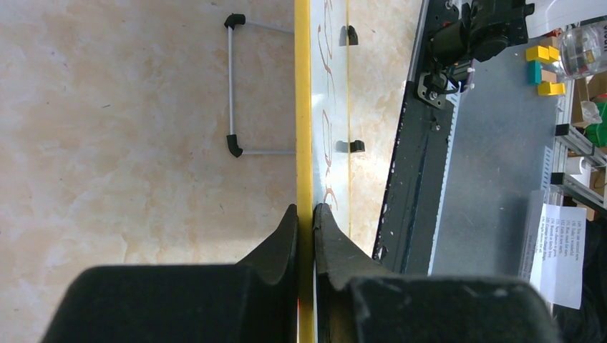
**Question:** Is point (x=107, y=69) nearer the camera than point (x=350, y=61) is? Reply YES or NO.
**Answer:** YES

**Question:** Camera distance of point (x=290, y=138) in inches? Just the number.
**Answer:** 15.0

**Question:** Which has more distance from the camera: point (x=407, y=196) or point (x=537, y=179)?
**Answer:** point (x=537, y=179)

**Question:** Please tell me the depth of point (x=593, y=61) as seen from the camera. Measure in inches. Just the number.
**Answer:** 27.6

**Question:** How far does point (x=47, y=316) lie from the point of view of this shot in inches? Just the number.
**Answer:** 10.1

